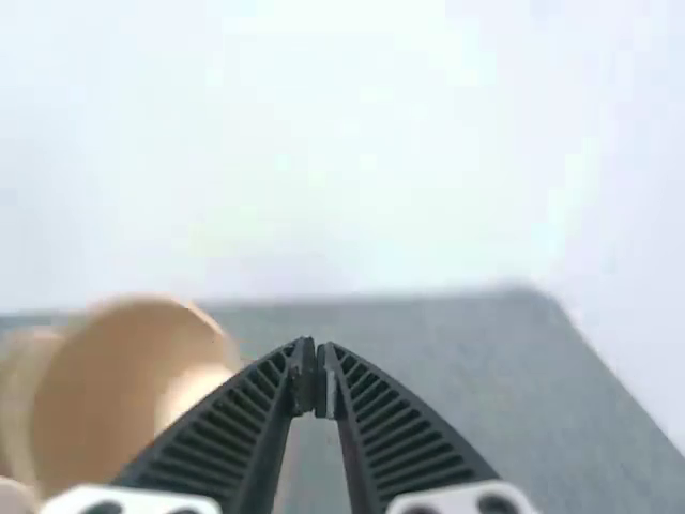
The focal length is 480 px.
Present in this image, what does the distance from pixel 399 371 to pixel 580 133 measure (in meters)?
0.321

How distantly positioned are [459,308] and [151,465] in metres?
0.508

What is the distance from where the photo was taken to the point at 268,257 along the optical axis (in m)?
0.513

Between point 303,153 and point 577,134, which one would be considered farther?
point 577,134

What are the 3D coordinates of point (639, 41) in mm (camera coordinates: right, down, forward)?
(276, -209, 466)

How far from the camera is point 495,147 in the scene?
50.5cm

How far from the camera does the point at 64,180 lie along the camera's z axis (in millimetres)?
406

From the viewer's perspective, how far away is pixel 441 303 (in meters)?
0.564

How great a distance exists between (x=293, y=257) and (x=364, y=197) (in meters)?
0.101

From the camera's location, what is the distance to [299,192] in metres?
0.476

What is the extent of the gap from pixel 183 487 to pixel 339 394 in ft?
0.132

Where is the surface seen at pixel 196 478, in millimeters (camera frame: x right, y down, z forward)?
(-26, 37, 80)

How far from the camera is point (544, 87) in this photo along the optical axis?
1.565 feet

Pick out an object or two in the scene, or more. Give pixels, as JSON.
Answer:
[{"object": "stacked cups", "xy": [119, 386]}]

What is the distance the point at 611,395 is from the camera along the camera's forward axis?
498 millimetres

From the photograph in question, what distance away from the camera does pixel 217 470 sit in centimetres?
8.3

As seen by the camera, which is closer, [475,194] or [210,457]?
[210,457]

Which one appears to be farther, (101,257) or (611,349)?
(611,349)
